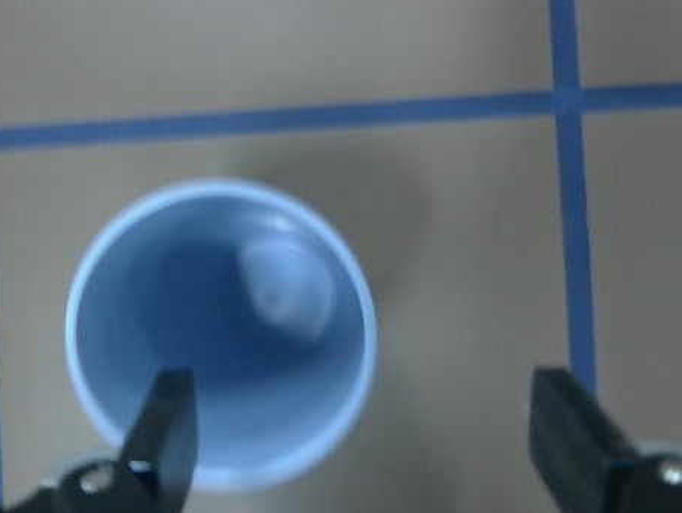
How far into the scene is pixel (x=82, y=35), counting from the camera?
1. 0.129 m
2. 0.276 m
2. 0.276 m
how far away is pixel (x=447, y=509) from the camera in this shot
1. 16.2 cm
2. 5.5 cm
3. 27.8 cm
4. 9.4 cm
3. 27.8 cm
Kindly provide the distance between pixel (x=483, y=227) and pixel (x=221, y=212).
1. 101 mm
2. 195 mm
1. 101 mm
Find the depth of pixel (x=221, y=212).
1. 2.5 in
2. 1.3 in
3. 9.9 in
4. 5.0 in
3. 9.9 in
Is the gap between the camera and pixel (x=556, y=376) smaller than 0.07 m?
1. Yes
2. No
2. No
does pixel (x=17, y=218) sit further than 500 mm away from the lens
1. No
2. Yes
1. No
